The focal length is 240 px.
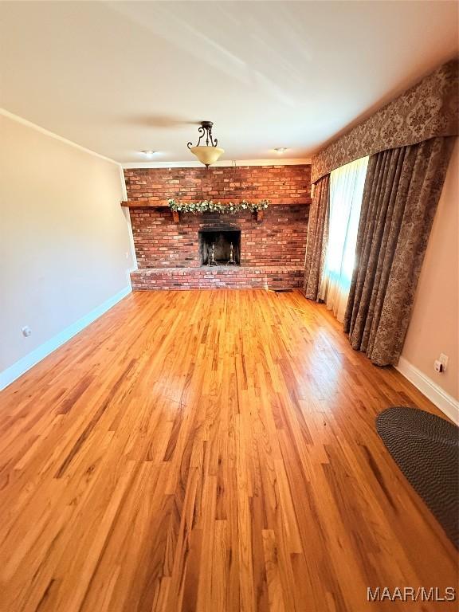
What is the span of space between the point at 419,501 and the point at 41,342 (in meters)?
3.26

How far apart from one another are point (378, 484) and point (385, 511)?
0.42ft

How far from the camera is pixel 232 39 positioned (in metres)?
1.26

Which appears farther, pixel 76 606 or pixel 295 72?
pixel 295 72

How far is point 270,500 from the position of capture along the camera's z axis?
3.93ft

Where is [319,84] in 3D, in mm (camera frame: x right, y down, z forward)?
(640, -1585, 1707)

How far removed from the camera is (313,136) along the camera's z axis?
117 inches

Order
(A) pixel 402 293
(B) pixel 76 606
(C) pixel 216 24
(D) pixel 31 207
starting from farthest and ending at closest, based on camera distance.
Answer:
1. (D) pixel 31 207
2. (A) pixel 402 293
3. (C) pixel 216 24
4. (B) pixel 76 606

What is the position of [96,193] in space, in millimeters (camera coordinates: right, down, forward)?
(-1994, -1695, 3592)

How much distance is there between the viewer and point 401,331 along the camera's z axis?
2.05m

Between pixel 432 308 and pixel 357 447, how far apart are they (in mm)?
1167

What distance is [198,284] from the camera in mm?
4688

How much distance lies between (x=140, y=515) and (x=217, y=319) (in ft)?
7.68

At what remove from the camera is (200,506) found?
1.18m

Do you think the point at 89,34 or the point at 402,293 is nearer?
the point at 89,34

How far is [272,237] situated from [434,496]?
4.27 m

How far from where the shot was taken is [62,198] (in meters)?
2.84

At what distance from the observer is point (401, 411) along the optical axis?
66.8 inches

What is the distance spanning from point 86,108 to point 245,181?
2.93m

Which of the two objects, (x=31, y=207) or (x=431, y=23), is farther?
(x=31, y=207)

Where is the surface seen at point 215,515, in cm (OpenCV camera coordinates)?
(-7, 100, 114)

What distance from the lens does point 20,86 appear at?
1685 mm

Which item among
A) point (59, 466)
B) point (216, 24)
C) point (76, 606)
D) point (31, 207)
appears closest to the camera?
point (76, 606)
